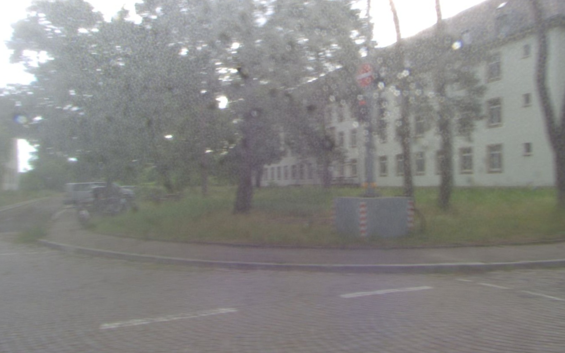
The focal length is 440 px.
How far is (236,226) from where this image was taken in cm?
1257

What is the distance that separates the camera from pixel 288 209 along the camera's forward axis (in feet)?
57.1

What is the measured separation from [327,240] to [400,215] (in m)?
1.84

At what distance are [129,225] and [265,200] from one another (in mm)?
7920

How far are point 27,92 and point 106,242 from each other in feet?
58.1

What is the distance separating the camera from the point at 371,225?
10096 millimetres

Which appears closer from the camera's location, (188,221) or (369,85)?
(369,85)

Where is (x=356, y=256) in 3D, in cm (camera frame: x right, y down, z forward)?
(151, 159, 904)

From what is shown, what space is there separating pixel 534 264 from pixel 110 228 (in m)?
11.7

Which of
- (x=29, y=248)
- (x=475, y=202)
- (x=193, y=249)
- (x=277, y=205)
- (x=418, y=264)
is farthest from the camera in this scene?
(x=475, y=202)

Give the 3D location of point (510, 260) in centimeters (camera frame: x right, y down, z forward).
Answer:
(430, 153, 826)

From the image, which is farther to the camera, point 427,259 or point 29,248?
point 29,248

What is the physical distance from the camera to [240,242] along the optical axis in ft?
35.1

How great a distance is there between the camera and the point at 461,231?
11.1 m

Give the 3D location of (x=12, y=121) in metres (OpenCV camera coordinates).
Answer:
(-14.99, -2.95, 24.98)

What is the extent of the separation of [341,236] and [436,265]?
2930 mm

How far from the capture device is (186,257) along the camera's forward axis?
9350 mm

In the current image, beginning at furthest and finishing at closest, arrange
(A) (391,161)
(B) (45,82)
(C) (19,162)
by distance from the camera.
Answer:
(C) (19,162) → (A) (391,161) → (B) (45,82)

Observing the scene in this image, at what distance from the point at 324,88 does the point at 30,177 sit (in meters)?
70.6

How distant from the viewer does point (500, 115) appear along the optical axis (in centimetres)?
3676

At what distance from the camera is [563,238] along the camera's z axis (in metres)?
10.4

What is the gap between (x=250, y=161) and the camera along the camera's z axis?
1787 centimetres

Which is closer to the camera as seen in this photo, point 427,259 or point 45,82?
point 427,259
